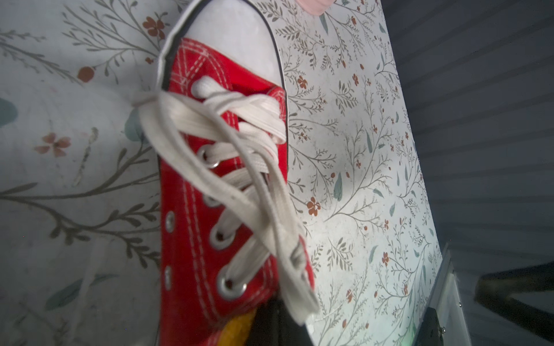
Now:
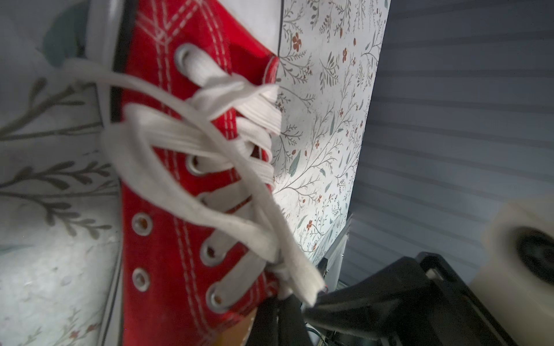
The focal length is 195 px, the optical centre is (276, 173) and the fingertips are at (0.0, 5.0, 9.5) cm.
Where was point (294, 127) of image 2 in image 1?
[324, 151]
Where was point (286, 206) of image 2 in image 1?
[343, 234]
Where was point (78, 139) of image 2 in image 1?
[146, 186]
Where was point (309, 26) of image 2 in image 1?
[309, 68]
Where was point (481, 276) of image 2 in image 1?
out of view
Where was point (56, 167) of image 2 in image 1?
[132, 209]
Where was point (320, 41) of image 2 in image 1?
[325, 76]
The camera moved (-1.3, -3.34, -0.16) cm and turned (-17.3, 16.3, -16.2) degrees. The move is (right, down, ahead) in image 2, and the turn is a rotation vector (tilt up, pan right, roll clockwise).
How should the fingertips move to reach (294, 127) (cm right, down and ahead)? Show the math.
In image 1: (324, 151)
Lens distortion: small
Corrected for the turn = (324, 151) rotated by (17.3, -16.3, 16.2) degrees = (282, 97)
Parallax in y = 97 - 127 = -30 px
Pixels from centre = 97 - 173 = -76 px
Depth = (focal length * move down - pixels from centre * move ahead) / parallax = (195 * (-3.34) - (-76) * (-0.16)) / (-30) = (-651.3 - 12.16) / (-30) = -663.46 / (-30) = 22.1 cm
Right of the camera ≈ 2.1 cm
Down from the camera ≈ -4.9 cm
Offset = (right, down, depth) - fingertips = (2.1, -4.9, 22.1) - (0.0, 5.0, 9.5) = (2.1, -9.9, 12.6) cm
Between the fingers? no
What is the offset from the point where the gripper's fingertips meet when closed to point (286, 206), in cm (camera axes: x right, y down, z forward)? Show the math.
In image 1: (343, 234)
Lens distortion: small
Corrected for the turn = (343, 234) rotated by (17.3, -16.3, 16.2) degrees = (274, 179)
Parallax in y = 179 - 206 = -27 px
Pixels from centre = 179 - 173 = 6 px
Depth = (focal length * move down - pixels from centre * move ahead) / parallax = (195 * (-3.34) - 6 * (-0.16)) / (-27) = (-651.3 - (-0.96)) / (-27) = -650.34 / (-27) = 24.1 cm
Right of the camera ≈ 1.2 cm
Down from the camera ≈ 3.8 cm
Offset = (right, down, depth) - fingertips = (1.2, 3.8, 24.1) - (0.0, 5.0, 9.5) = (1.2, -1.2, 14.6) cm
Between the fingers? no
